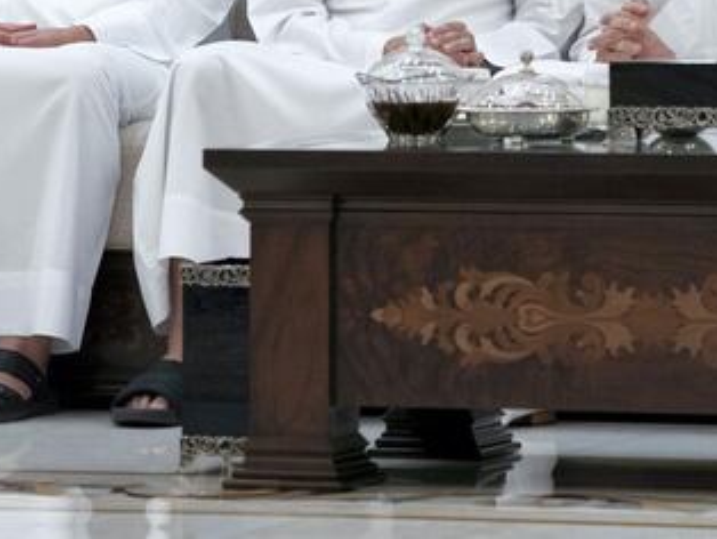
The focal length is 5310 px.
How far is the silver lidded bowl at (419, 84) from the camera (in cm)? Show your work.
Edge pixels: (385, 134), (459, 65)
Real span ≈ 14.7 cm
Apparent span = √((459 - 385)² + (134 - 65)²) = 101 px
Depth = focal length × real span / apparent span = 5310 × 14.7 / 101 = 772.8 cm
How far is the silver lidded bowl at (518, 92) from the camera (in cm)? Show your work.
Edge pixels: (462, 108), (588, 109)
Real span ≈ 18.4 cm
Apparent span = √((588 - 462)² + (109 - 108)²) = 126 px
Depth = focal length × real span / apparent span = 5310 × 18.4 / 126 = 775.4 cm
